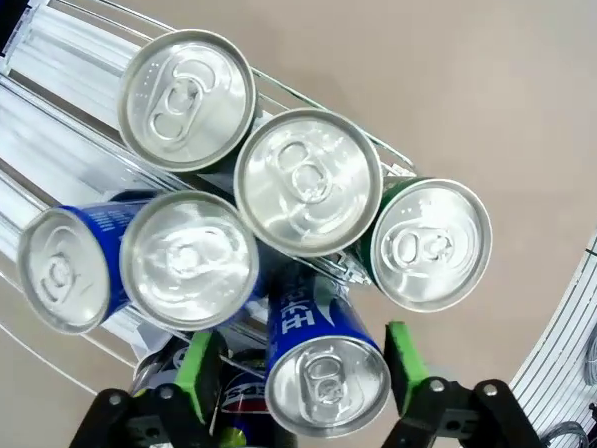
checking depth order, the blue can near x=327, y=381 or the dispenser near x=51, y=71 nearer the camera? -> blue can
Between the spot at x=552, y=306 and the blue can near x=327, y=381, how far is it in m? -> 0.299
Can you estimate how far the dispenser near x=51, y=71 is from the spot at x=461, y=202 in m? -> 0.311
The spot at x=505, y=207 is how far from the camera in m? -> 0.280
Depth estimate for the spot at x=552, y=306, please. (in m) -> 0.298
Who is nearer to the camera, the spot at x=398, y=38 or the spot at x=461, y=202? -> spot at x=461, y=202
